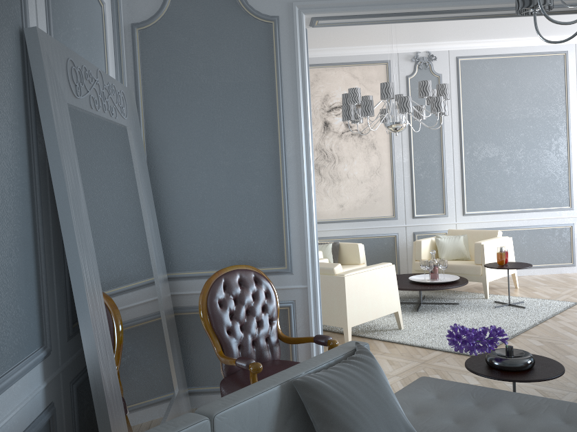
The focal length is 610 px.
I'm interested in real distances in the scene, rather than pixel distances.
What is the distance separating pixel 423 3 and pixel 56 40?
2145 mm

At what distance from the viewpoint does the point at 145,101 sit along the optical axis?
337 centimetres

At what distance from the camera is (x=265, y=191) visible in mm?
3421

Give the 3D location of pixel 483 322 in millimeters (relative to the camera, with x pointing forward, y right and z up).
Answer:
(5079, 1604, -875)

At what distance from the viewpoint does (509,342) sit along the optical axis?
14.8 feet

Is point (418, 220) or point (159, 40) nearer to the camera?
point (159, 40)

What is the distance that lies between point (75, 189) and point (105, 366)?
59 centimetres

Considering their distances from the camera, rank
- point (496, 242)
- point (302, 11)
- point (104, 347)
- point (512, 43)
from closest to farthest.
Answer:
1. point (104, 347)
2. point (302, 11)
3. point (496, 242)
4. point (512, 43)

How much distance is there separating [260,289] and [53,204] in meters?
1.41

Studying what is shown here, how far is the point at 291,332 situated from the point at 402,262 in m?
3.94

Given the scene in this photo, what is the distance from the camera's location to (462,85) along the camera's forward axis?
707 cm

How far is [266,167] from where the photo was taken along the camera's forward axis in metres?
3.42

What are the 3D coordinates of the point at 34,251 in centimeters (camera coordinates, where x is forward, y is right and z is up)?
(190, -80, -11)

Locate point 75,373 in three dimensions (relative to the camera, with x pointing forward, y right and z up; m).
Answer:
(2.24, -0.79, -0.58)

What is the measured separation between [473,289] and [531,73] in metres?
2.63

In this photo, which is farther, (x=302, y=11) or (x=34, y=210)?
(x=302, y=11)

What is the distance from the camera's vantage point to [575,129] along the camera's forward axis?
715 centimetres

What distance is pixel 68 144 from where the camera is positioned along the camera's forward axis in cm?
200

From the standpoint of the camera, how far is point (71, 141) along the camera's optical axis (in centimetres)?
205

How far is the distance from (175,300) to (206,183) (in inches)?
26.9

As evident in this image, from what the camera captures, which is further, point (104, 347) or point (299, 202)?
point (299, 202)

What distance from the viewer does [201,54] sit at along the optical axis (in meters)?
3.36

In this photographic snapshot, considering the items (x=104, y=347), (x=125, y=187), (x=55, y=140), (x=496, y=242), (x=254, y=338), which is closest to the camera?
(x=55, y=140)
